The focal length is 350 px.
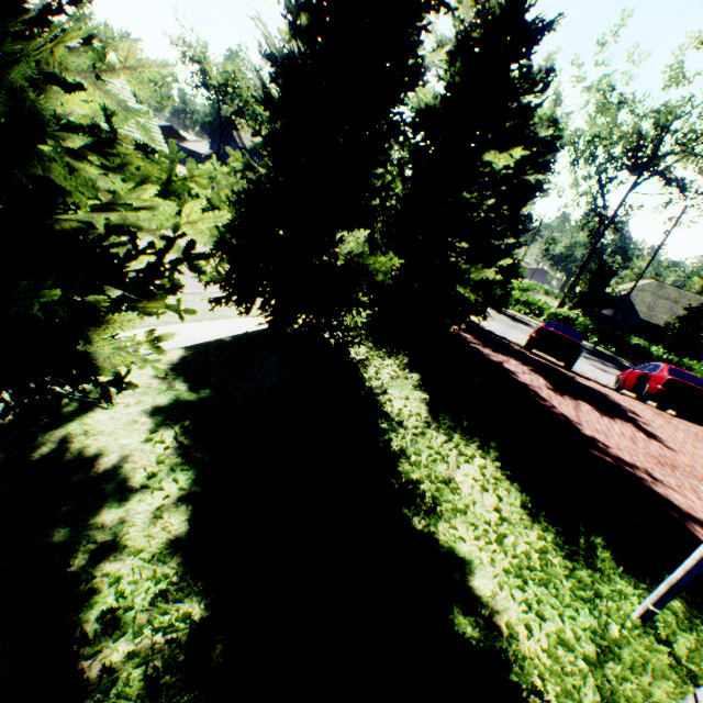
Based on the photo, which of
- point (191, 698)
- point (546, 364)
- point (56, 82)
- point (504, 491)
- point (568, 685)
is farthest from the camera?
point (546, 364)

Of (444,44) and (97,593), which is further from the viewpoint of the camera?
(444,44)

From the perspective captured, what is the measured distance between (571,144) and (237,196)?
37.2 m

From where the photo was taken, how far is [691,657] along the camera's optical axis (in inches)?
125

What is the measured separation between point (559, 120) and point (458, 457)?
20800 mm

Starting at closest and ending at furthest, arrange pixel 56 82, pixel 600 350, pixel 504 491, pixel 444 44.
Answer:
pixel 56 82, pixel 504 491, pixel 444 44, pixel 600 350

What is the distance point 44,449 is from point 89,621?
2.10m

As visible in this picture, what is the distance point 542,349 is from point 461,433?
963cm

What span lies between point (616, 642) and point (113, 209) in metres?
5.73

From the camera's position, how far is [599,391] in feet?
34.8

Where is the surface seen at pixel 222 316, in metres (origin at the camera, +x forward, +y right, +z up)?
(10.38, -3.81, 1.02)

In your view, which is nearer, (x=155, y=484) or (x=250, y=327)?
(x=155, y=484)

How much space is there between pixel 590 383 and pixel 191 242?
13.3 meters

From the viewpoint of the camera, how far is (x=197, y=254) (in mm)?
3148

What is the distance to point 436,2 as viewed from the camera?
5723mm

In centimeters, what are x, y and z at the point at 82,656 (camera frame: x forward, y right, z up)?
(231, -176, -200)

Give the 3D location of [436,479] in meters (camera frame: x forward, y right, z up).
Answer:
(4.82, 1.17, -1.75)

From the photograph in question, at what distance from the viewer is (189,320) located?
947 cm

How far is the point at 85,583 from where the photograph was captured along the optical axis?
276cm

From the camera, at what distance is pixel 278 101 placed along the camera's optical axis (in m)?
5.80

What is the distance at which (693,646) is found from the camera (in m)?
3.40

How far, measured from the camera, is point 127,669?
2336 millimetres
